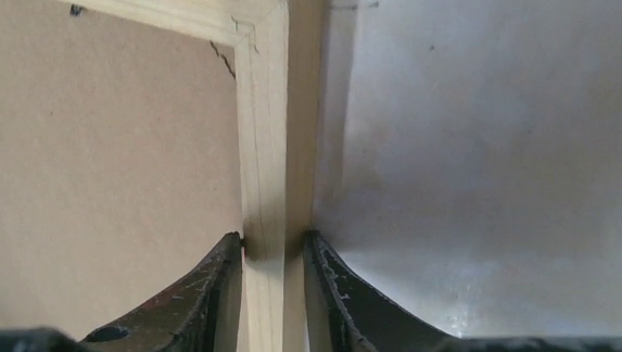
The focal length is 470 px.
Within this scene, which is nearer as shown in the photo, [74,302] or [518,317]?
[518,317]

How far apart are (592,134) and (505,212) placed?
0.085ft

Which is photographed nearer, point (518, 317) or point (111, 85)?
point (518, 317)

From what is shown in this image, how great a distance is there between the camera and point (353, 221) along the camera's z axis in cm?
13.5

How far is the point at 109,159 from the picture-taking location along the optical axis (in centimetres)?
18.4

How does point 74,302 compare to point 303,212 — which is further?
point 74,302

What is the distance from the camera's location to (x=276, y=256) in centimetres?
14.5

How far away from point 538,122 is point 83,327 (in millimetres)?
305

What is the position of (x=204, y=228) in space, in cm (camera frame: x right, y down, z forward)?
(-4.0, 2.0, 17.2)

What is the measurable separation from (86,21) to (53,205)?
0.409 ft

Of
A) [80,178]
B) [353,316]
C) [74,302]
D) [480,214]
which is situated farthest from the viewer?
[74,302]

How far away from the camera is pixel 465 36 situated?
0.095m

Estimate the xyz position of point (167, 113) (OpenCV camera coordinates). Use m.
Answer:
(-0.047, -0.020, 0.151)

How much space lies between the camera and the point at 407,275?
135mm

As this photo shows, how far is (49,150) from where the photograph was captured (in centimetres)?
20.8

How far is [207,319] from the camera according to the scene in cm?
8.4

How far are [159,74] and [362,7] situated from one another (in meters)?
0.071

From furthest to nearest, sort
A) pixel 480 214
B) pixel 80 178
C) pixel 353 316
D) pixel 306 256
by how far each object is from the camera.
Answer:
pixel 80 178
pixel 306 256
pixel 480 214
pixel 353 316

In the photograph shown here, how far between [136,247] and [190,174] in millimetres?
70

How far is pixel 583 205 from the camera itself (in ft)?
0.328

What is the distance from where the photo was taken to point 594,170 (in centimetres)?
9.5

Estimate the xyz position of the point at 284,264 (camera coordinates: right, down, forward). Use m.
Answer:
(-0.008, 0.027, 0.146)

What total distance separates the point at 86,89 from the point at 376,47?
0.115 m
